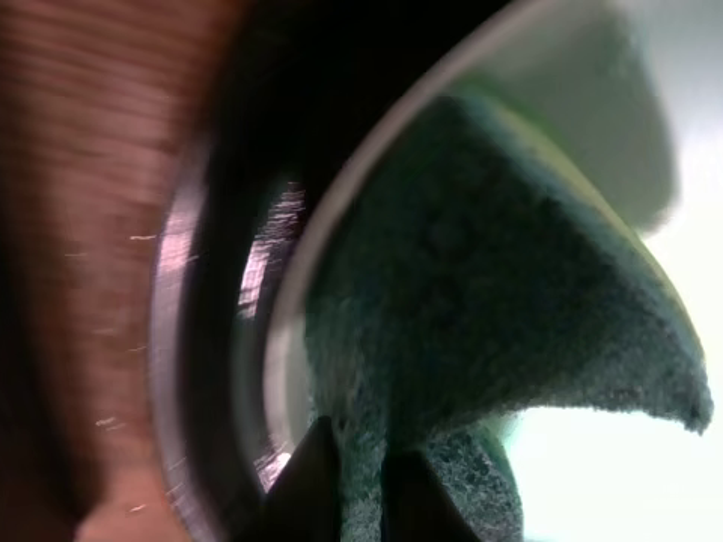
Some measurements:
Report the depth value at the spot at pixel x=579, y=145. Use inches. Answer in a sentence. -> Along the camera's viewing axis, the spot at pixel x=579, y=145 is 3.8 in out.
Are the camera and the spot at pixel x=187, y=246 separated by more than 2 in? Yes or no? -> Yes.
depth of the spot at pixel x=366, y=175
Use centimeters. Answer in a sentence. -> The range from the camera to the spot at pixel x=366, y=175 is 9.5 cm.
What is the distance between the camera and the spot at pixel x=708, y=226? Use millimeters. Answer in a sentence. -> Looking through the camera, the spot at pixel x=708, y=226 is about 103 mm away.
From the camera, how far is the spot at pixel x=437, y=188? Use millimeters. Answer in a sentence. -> The range from the camera to the spot at pixel x=437, y=188 is 91 mm.
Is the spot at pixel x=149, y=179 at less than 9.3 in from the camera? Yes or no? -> Yes.
